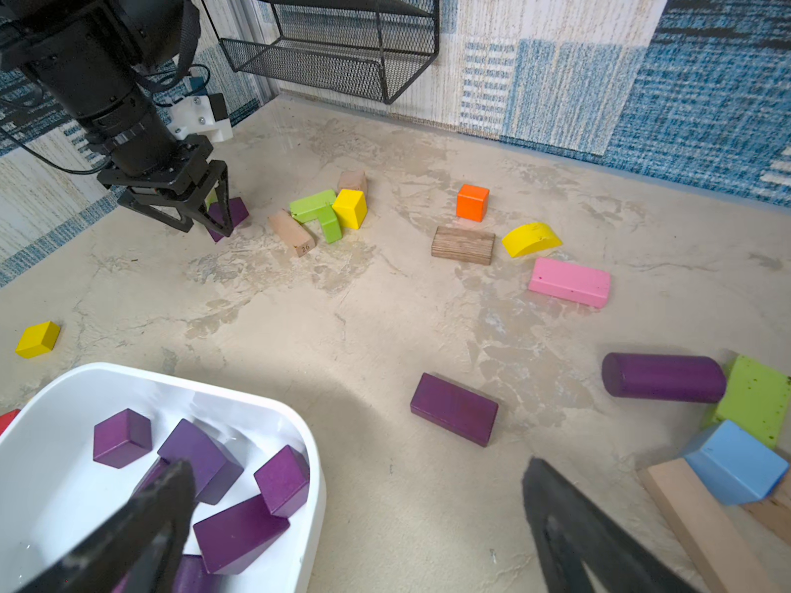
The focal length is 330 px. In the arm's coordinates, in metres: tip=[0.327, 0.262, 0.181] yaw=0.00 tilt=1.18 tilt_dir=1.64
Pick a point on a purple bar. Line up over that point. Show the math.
Purple bar: at (453, 409)
Going straight down, the gripper lands at: (403, 553)
Gap right in the image ≈ 0.045 m
Gap up in the image ≈ 0.080 m
Image right, in the arm's axes = (cos(yaw), sin(yaw)) = (cos(0.00), sin(0.00)) = (1.000, 0.000)
Image up, in the arm's axes = (-sin(yaw), cos(yaw)) = (0.000, 1.000)
Move = gap right × image right + gap up × image up = 0.045 × (1.000, 0.000) + 0.080 × (0.000, 1.000) = (0.045, 0.080) m
Goal = tip + move = (0.327, 0.262) + (0.045, 0.080) = (0.372, 0.342) m
Distance to move = √(0.045² + 0.080²) = 0.092 m
Already lined up (within 0.02 m)? 0.092 ≥ 0.02, so no
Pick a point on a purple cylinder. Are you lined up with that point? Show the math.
Purple cylinder: at (663, 377)
Going straight down, the gripper lands at: (403, 553)
Gap right in the image ≈ 0.186 m
Gap up in the image ≈ 0.087 m
Image right, in the arm's axes = (cos(yaw), sin(yaw)) = (cos(0.00), sin(0.00)) = (1.000, 0.000)
Image up, in the arm's axes = (-sin(yaw), cos(yaw)) = (0.000, 1.000)
Move = gap right × image right + gap up × image up = 0.186 × (1.000, 0.000) + 0.087 × (0.000, 1.000) = (0.186, 0.087) m
Goal = tip + move = (0.327, 0.262) + (0.186, 0.087) = (0.513, 0.349) m
Distance to move = √(0.186² + 0.087²) = 0.205 m
Lined up (within 0.02 m)? 0.205 ≥ 0.02, so no
